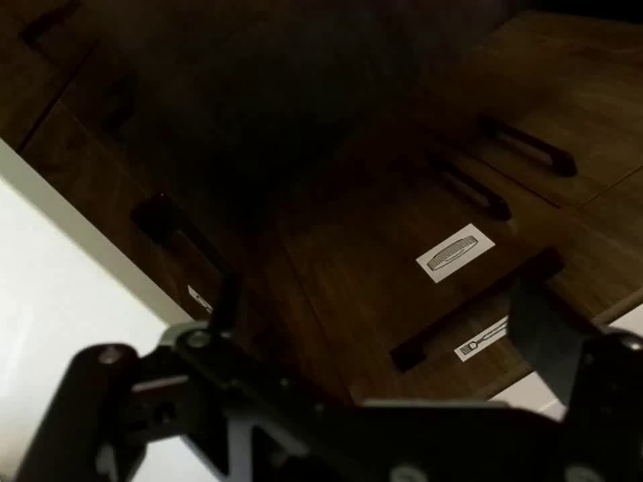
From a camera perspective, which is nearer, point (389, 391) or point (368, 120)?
point (389, 391)

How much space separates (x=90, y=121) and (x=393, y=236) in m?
0.499

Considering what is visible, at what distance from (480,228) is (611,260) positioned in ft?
0.586

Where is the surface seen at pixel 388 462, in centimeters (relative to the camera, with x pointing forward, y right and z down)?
(7.2, 0.9, 3.2)

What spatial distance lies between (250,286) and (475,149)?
455 millimetres

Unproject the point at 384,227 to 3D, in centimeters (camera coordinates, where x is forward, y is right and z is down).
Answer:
(83.6, 10.3, -2.2)

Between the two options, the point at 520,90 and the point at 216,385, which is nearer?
the point at 216,385

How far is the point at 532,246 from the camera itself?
64.7 cm

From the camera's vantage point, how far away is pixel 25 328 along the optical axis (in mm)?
293

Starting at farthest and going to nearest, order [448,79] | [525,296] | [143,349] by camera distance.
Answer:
[448,79] > [143,349] > [525,296]

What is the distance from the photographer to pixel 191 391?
0.358ft

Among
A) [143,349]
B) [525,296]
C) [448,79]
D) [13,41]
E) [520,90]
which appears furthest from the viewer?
[448,79]

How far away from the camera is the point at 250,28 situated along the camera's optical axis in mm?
1043

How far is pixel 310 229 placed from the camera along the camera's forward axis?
3.130 feet

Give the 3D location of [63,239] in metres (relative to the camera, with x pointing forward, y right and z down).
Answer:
(0.273, -0.149, -0.001)

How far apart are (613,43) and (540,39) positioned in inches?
6.37

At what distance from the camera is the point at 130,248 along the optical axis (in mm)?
362

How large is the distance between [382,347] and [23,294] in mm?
465

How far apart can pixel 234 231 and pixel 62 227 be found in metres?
0.557

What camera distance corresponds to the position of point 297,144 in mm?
1196

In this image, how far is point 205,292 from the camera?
0.456 metres

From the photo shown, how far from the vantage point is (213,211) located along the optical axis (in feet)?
2.520

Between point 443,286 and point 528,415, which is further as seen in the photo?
point 443,286
